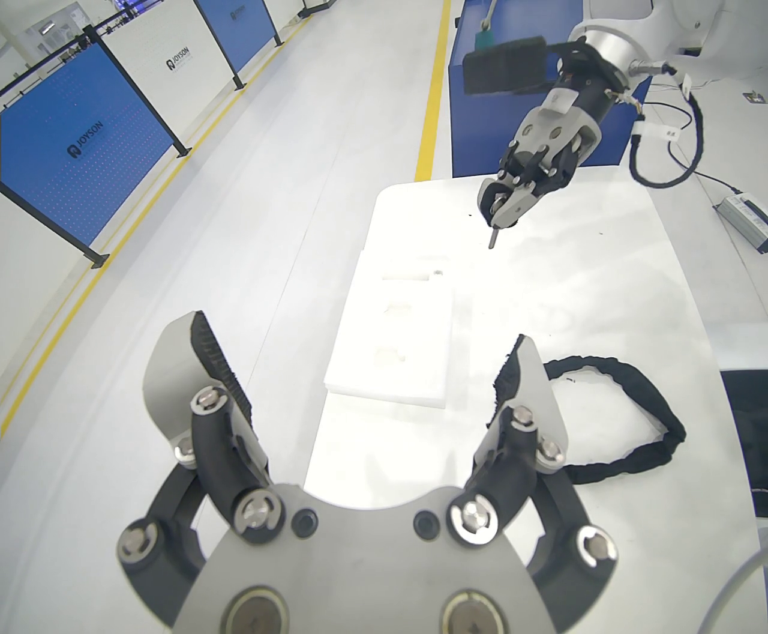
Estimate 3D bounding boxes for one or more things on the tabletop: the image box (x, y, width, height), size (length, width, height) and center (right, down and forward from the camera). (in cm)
- white foam block: [325, 251, 129, 157], [29.2, 19.2, 3.8], [2.3, 1.0, 52.7] cm

